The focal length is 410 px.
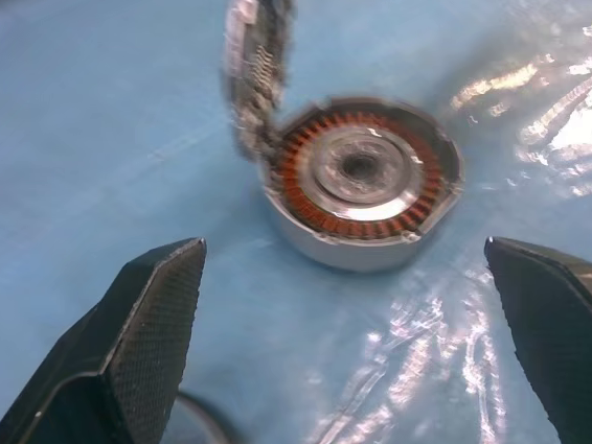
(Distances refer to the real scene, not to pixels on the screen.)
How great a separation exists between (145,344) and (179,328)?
18mm

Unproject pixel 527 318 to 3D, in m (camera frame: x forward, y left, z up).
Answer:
(0.085, -0.048, -0.020)

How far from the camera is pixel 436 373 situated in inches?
6.35

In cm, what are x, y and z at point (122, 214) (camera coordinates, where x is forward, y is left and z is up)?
(21.5, 9.1, 0.4)

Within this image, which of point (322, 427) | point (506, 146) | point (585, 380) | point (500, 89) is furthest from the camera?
point (500, 89)

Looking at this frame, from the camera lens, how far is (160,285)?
78mm

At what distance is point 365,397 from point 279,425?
0.112 ft

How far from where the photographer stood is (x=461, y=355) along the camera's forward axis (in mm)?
164

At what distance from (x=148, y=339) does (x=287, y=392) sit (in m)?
0.103

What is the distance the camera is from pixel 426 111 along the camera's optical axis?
24.4 centimetres

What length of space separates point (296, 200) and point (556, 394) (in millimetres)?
125

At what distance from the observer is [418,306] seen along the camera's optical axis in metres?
0.177

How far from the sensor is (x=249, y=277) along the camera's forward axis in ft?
0.622

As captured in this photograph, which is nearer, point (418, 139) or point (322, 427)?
point (322, 427)

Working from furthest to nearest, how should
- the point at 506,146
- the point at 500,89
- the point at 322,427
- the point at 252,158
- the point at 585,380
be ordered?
the point at 500,89
the point at 506,146
the point at 252,158
the point at 322,427
the point at 585,380

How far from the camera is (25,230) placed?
0.214 meters

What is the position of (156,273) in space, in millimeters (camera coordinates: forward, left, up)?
(78, 26, -10)

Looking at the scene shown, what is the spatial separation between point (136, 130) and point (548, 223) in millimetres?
234

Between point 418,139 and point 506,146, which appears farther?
point 506,146

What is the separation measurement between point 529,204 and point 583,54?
142 millimetres

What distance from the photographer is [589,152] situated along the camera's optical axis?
0.714 feet

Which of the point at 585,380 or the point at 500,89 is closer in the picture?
the point at 585,380

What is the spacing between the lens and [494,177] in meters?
0.213
